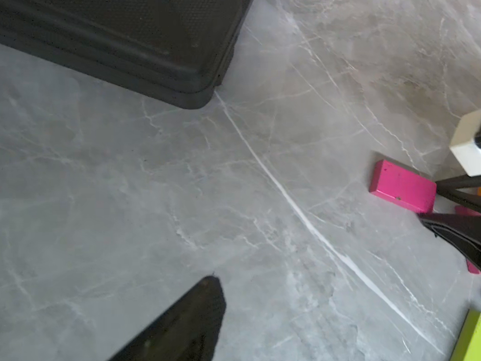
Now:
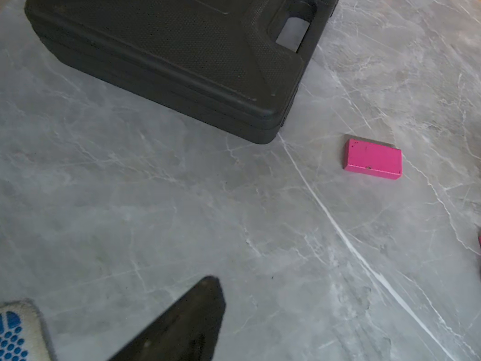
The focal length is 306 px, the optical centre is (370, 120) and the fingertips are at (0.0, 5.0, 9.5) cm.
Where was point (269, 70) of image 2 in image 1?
[188, 10]
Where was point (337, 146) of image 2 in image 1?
[295, 108]
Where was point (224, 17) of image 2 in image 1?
out of view
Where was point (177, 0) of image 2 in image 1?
out of view
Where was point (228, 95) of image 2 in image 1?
[125, 46]
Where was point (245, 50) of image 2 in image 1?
out of view
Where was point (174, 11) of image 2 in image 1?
out of view
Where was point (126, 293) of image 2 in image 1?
[5, 314]
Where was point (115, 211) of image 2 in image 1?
out of view
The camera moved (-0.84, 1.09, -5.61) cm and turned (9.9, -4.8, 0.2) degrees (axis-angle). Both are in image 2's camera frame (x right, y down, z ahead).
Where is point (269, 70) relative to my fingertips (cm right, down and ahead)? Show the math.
In image 1: (188, 10)
Lens distortion: small
Without the rotation = (188, 10) rotated by (-9.9, 4.8, -0.2) degrees = (228, 71)
Shift in x = 228 - 269 = -41 px
Pixels from centre = 228 - 370 = -142 px
Depth = (focal length · move right - pixels from centre · move ahead) / shift = (306 · (-0.84) - (-142) · (-5.61)) / (-41) = (-257.04 - 796.62) / (-41) = -1053.66 / (-41) = 25.7 cm
Right of the camera ≈ -8.5 cm
Down from the camera ≈ -3.9 cm
From the fingertips = (right, down, depth) - fingertips = (-8.5, -3.9, 25.7) - (0.0, 5.0, 9.5) = (-8.5, -8.9, 16.2) cm
If I closed now, would that point be between the fingertips? no
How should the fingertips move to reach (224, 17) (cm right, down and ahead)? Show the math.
In image 1: out of view, so can't triangulate
Estimated depth ≈ 25.8 cm
Right of the camera ≈ -12.4 cm
Down from the camera ≈ -8.1 cm
From the fingertips = (right, down, depth) - fingertips = (-12.4, -8.1, 25.8) - (0.0, 5.0, 9.5) = (-12.4, -13.1, 16.3) cm
If I closed now, would that point be between the fingertips? no
